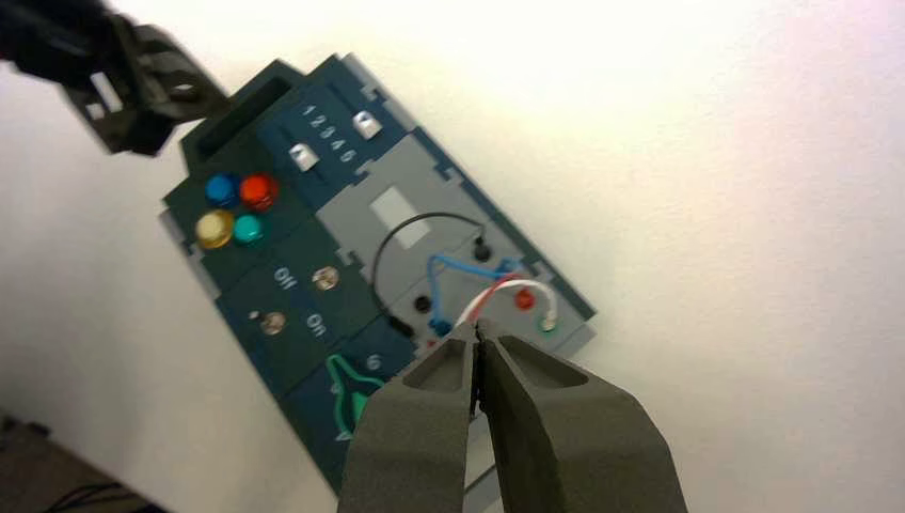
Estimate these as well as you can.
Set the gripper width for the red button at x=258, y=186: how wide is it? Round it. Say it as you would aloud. three centimetres
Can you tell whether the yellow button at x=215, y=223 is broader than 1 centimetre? yes
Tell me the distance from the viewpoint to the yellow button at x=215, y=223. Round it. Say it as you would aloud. thirty-seven centimetres
